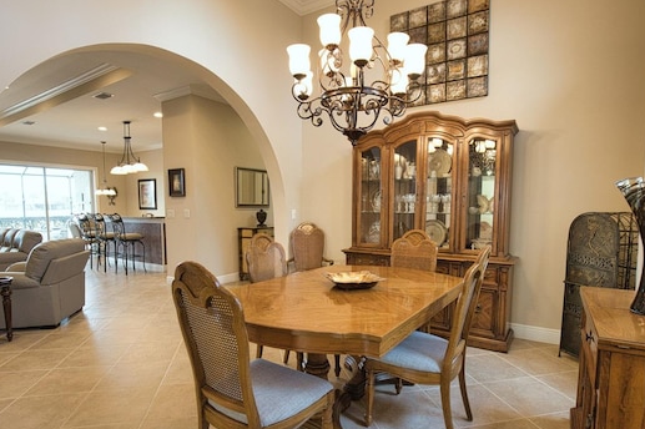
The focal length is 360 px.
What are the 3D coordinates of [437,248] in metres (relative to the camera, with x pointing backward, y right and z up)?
(-3.09, 0.98, -0.30)

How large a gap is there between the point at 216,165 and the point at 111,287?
97.7 inches

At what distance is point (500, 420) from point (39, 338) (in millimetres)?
3941

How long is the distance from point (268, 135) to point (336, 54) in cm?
195

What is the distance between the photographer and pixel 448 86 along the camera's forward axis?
3610mm

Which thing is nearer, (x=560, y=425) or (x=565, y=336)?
(x=560, y=425)

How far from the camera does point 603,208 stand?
3.00m

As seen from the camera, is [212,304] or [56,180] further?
[56,180]

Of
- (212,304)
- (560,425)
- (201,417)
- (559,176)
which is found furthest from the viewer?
(559,176)

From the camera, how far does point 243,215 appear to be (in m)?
6.16

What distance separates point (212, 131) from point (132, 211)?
6.16 m

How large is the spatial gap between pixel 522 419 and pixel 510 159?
2009 mm

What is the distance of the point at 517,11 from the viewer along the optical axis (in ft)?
10.9

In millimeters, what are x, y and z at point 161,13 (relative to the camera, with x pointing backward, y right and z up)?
(-2979, -1291, 1606)

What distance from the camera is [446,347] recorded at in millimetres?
2022

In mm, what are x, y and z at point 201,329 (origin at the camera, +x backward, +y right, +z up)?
(-1366, -466, -446)

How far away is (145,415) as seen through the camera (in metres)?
2.10

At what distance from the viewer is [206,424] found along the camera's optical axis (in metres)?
1.52

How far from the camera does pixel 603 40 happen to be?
9.84ft

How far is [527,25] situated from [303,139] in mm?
2494

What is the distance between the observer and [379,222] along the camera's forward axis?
12.2 feet

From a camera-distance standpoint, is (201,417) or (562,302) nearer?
(201,417)

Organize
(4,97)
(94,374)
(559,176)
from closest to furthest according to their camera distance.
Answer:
1. (94,374)
2. (559,176)
3. (4,97)
